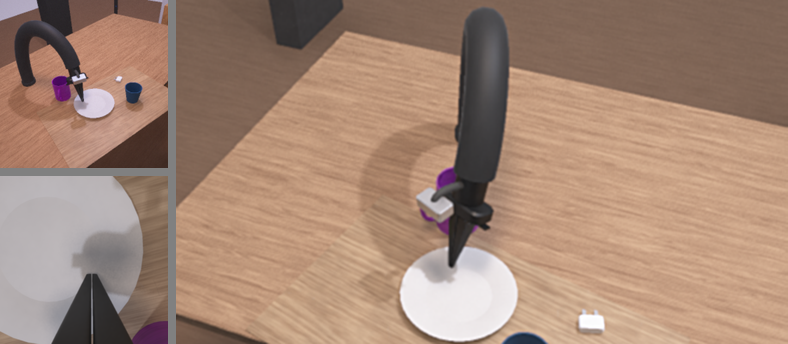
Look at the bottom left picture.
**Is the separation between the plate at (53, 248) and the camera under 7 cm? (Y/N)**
N

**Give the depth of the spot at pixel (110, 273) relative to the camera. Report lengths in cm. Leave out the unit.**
17.1

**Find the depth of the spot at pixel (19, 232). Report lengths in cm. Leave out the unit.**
18.6

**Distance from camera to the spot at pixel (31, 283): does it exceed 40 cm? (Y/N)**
N

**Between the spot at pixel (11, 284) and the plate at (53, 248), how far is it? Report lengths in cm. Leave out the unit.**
6.9

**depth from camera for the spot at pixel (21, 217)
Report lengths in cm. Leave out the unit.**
18.5

